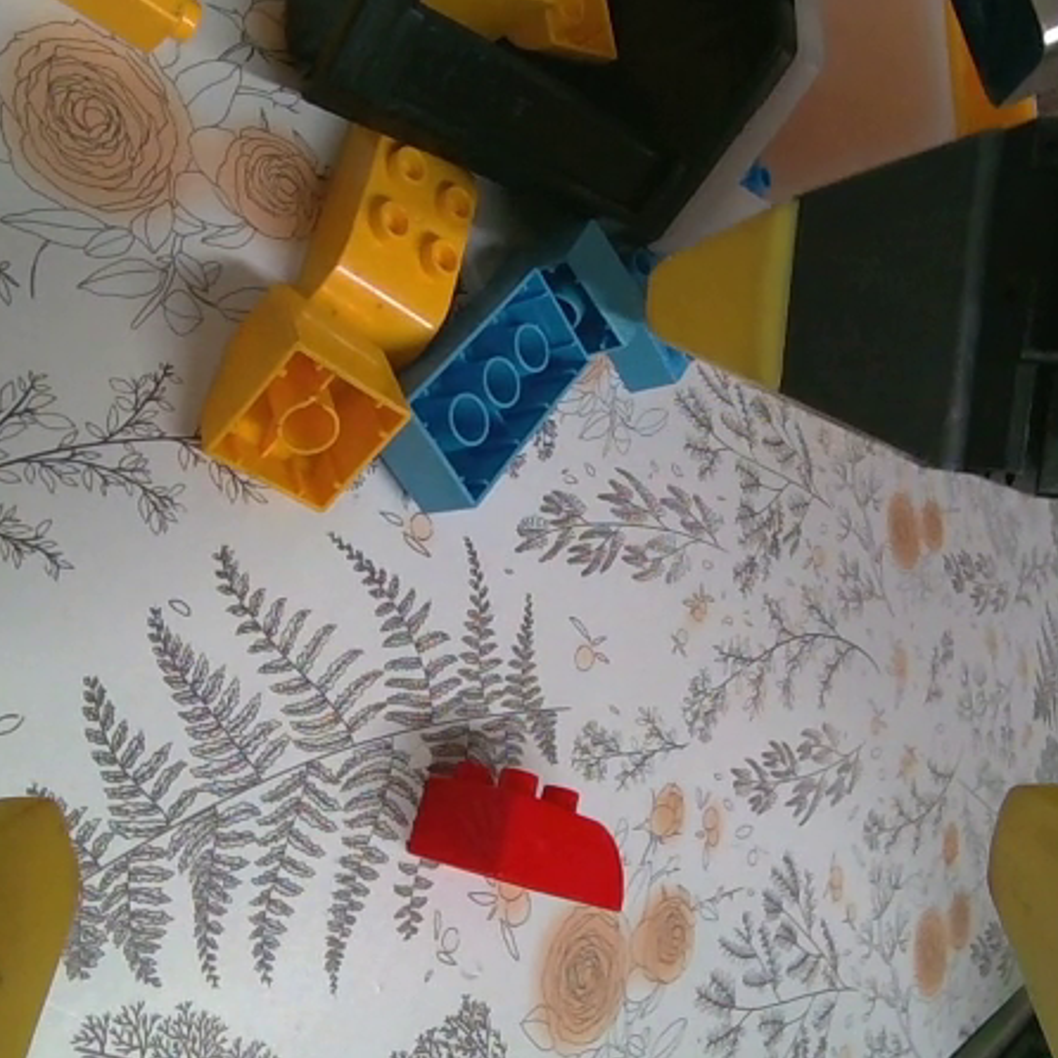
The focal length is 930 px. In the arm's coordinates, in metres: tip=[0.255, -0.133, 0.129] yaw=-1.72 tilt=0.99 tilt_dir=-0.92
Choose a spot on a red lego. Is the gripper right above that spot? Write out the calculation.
Red lego: pixel (487, 826)
Where the gripper would land: (81, 764)
Offset right in the picture ≈ 0.084 m
Offset up in the picture ≈ -0.018 m
Picture right, in the arm's axes = (cos(yaw), sin(yaw)) = (cos(-1.72), sin(-1.72)) = (-0.149, -0.989)
Picture up, in the arm's axes = (-sin(yaw), cos(yaw)) = (0.989, -0.149)
Move = offset right × picture right + offset up × picture up = 0.084 × (-0.149, -0.989) + (-0.018) × (0.989, -0.149) = (-0.030, -0.080) m
Target = tip + move = (0.255, -0.133) + (-0.030, -0.080) = (0.225, -0.213) m
Distance to move = √((-0.030)² + (-0.080)²) = 0.085 m
Lined up (within 0.02 m)? 0.085 ≥ 0.02, so no
